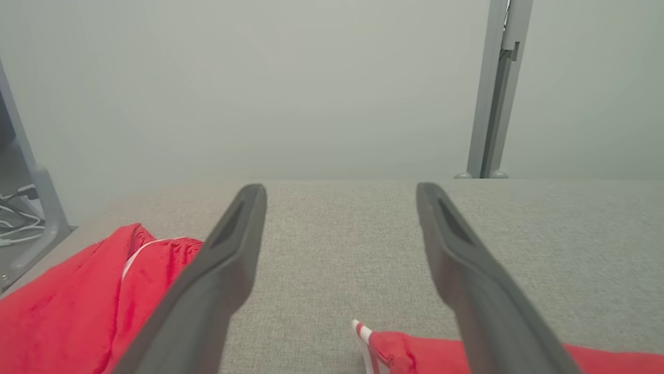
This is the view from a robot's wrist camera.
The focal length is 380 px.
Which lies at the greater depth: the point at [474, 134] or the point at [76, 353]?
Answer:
The point at [474, 134] is farther.
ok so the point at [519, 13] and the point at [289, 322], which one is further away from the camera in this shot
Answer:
I'd go with the point at [519, 13].
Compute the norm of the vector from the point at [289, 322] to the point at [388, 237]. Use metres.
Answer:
That's roughly 0.125 meters.
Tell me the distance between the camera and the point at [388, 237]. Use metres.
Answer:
I'd say 0.361 meters.
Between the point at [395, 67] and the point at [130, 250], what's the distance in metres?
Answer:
Just about 0.512 meters.
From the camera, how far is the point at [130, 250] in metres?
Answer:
Maybe 0.326 meters.
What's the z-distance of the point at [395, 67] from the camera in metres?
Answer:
I'd estimate 0.660 meters.
